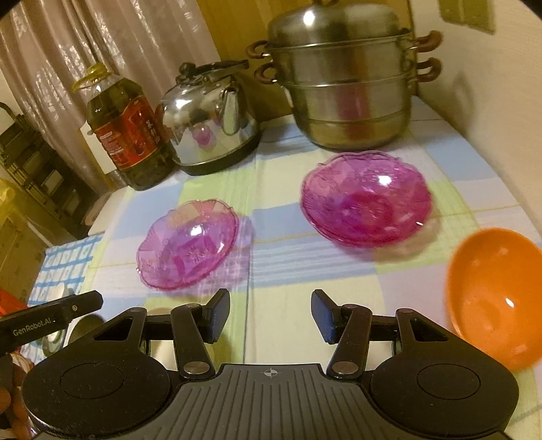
Who's closer to the camera, the spot at (x=148, y=328) or the spot at (x=174, y=294)?
Answer:
The spot at (x=148, y=328).
Who's closer to the camera, the spot at (x=111, y=300) or the spot at (x=328, y=52)?
Answer:
The spot at (x=328, y=52).
Who's closer to the camera, the spot at (x=430, y=296) or the spot at (x=277, y=19)?
Answer:
The spot at (x=430, y=296).
